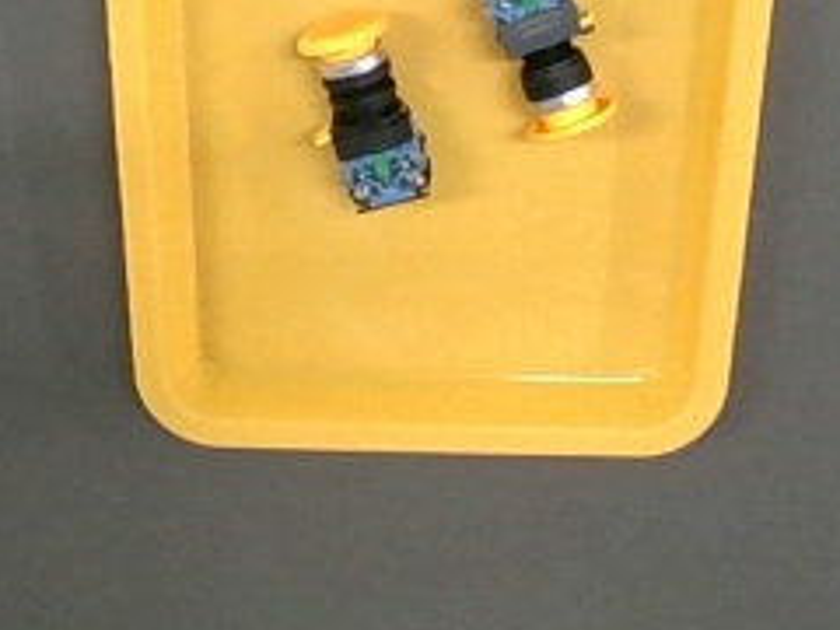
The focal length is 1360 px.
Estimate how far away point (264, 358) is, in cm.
63.8
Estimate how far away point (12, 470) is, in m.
0.669
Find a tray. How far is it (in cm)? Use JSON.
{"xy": [208, 309], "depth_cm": 62.8}
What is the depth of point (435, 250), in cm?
61.5
